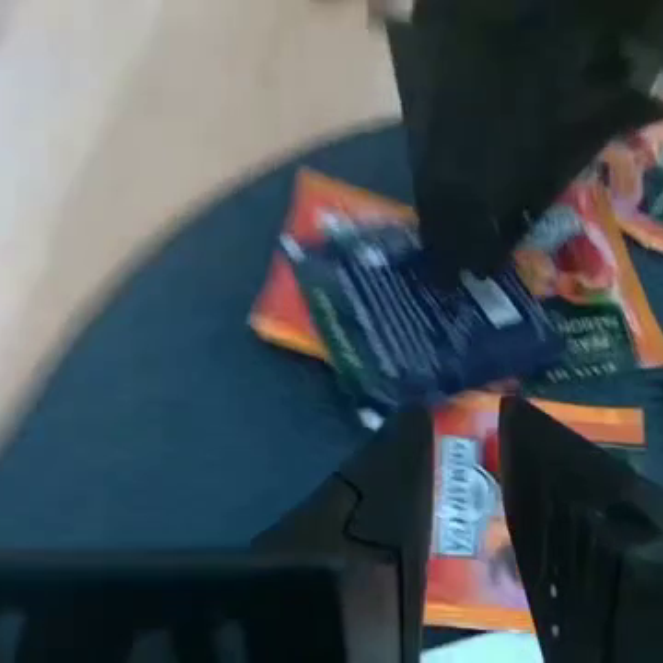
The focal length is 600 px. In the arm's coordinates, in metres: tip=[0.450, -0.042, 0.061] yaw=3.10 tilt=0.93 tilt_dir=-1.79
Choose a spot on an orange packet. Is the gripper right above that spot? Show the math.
Orange packet: pixel (463, 498)
Spot straight below the gripper: (383, 516)
Offset right in the picture: about 0.022 m
Offset up in the picture: about 0.005 m
Picture right, in the arm's axes = (cos(yaw), sin(yaw)) = (cos(3.10), sin(3.10)) = (-0.999, 0.042)
Picture up, in the arm's axes = (-sin(yaw), cos(yaw)) = (-0.042, -0.999)
Move = offset right * picture right + offset up * picture up = 0.022 * (-0.999, 0.042) + 0.005 * (-0.042, -0.999) = (-0.022, -0.004) m
Target = tip + move = (0.450, -0.042) + (-0.022, -0.004) = (0.428, -0.046) m
Length of the move = sqrt((-0.022)^2 + (-0.004)^2) = 0.022 m
Lined up (within 0.02 m)? 0.022 >= 0.02, so no
